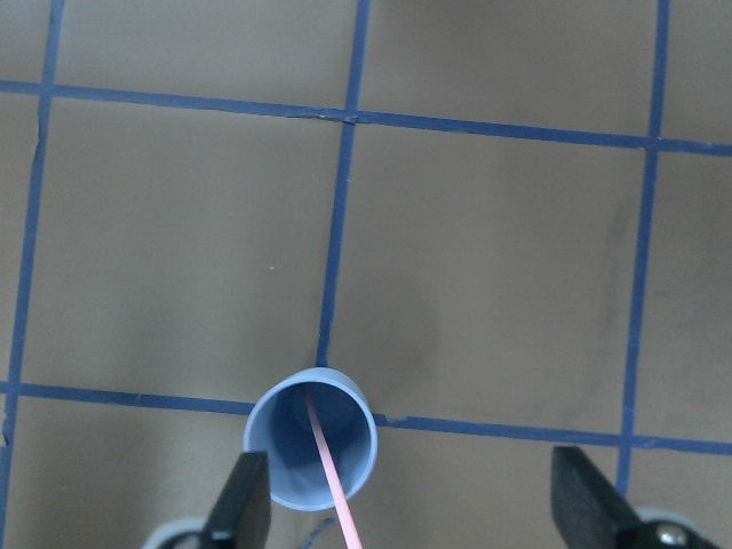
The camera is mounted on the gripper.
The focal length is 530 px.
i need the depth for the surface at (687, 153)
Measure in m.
Around 0.422 m

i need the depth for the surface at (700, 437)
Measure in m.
Around 0.418 m

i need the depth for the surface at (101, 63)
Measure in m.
Around 0.423 m

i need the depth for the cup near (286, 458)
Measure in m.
Around 0.365 m

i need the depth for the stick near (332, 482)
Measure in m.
Around 0.322 m

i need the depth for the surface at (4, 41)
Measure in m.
Around 0.423 m

